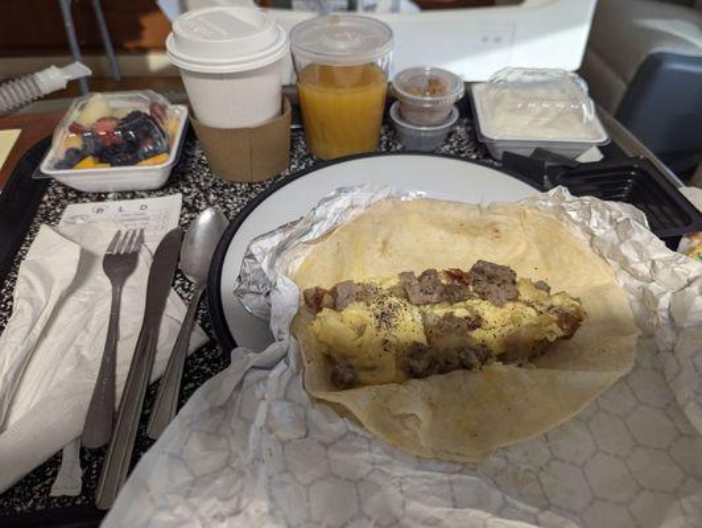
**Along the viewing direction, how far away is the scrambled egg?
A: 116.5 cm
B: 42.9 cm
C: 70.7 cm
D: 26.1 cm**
B: 42.9 cm

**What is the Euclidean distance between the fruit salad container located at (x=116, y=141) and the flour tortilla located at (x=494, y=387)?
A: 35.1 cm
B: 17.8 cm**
A: 35.1 cm

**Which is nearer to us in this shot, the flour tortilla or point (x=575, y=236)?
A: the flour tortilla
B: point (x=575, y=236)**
A: the flour tortilla

